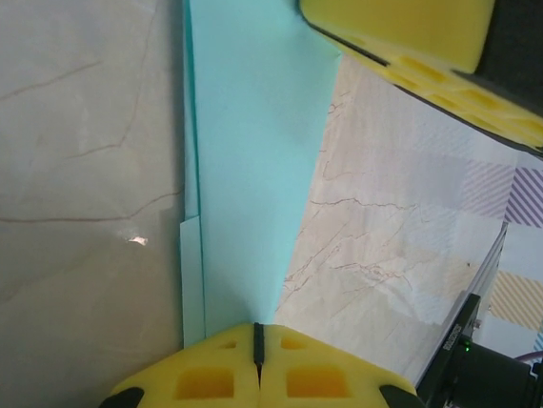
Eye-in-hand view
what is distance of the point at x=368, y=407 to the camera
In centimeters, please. 5.8 cm
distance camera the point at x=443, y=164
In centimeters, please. 20.8 cm
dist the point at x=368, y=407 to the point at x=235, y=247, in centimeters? 4.1 cm
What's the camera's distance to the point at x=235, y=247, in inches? 3.3 in
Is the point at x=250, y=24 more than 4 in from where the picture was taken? nope
